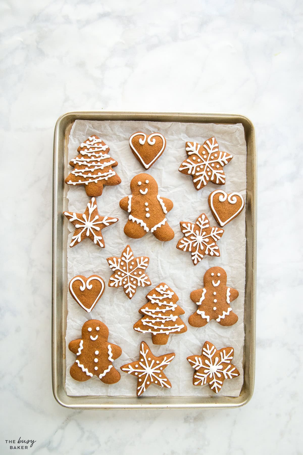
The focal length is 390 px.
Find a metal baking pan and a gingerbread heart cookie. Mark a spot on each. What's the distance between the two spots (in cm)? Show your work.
Metal baking pan: at (63, 274), depth ≈ 56.4 cm
Gingerbread heart cookie: at (86, 291), depth ≈ 55.2 cm
Difference in the image plane ≈ 4.2 cm
Depth difference = 56.4 - 55.2 = 1.2 cm
Total distance = √(difference in the image plane² + depth difference²) = √(4.2² + 1.2²) = 4.4 cm
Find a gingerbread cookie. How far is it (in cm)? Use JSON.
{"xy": [147, 209], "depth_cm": 55.2}
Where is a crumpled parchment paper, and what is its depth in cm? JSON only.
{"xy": [158, 254], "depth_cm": 56.8}
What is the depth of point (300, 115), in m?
0.599
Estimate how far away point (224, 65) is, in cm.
59.3
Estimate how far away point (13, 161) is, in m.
0.587
